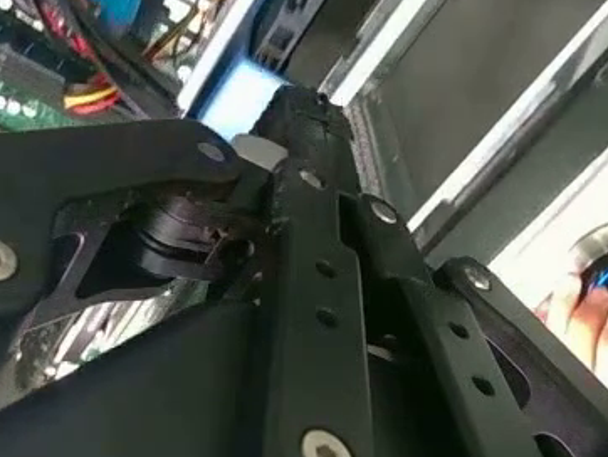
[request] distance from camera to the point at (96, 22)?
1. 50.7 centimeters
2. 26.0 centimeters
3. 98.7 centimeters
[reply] 2
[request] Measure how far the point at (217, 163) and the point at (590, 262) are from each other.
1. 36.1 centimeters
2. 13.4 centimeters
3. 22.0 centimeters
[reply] 1
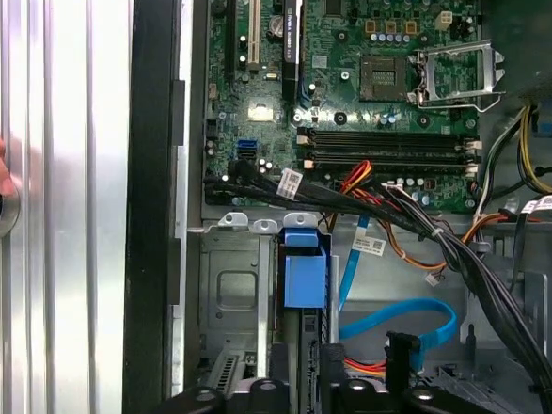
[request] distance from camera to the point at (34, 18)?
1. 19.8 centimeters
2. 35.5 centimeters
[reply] 2
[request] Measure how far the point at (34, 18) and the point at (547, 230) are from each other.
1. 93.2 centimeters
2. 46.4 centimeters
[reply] 2
